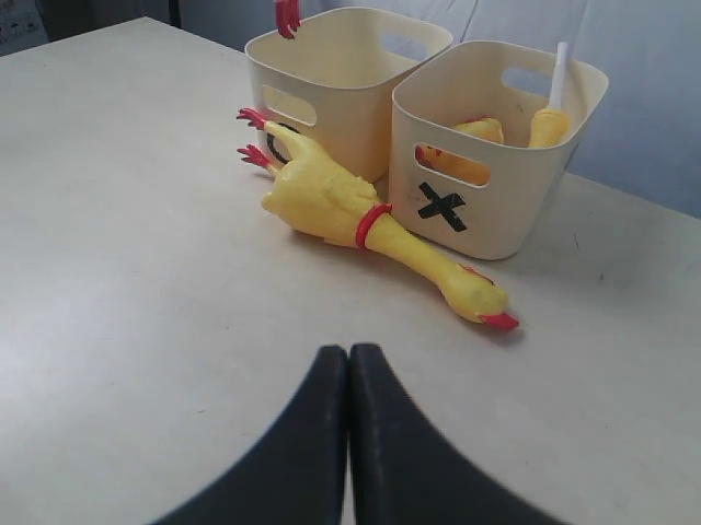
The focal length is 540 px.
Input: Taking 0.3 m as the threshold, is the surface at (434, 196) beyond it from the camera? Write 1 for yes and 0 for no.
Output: 1
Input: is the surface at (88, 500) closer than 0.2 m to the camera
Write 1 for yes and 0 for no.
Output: 0
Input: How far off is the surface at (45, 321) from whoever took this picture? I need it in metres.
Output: about 0.488 m
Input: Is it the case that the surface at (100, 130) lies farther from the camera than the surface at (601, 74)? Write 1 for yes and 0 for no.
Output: 1
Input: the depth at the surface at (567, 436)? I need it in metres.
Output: about 0.421 m
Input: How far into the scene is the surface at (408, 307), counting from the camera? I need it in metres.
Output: about 0.518 m
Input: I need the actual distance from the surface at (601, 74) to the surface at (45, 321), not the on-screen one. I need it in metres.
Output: about 0.618 m
